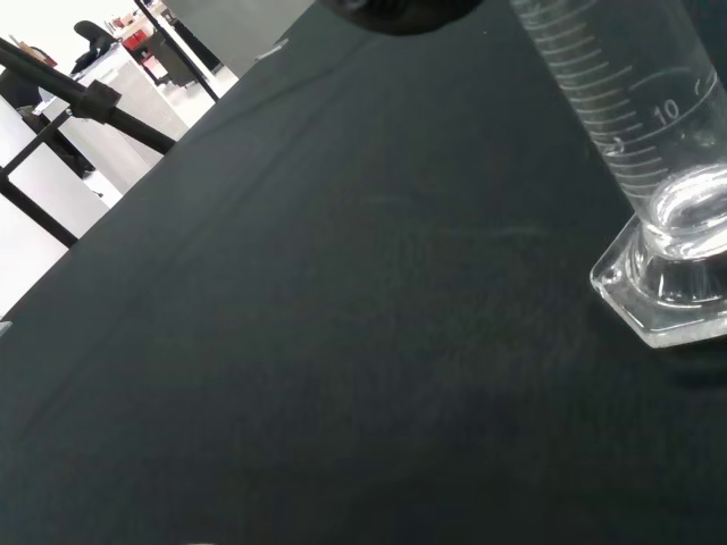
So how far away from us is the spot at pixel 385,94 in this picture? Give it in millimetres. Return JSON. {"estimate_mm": 421}
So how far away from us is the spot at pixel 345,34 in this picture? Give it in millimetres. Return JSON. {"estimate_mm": 618}
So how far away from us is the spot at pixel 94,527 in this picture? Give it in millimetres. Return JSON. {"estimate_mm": 243}
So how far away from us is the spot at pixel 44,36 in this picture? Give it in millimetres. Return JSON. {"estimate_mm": 4983}
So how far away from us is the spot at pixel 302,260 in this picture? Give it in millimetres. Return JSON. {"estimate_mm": 310}
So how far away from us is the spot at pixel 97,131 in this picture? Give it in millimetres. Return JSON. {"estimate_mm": 2524}
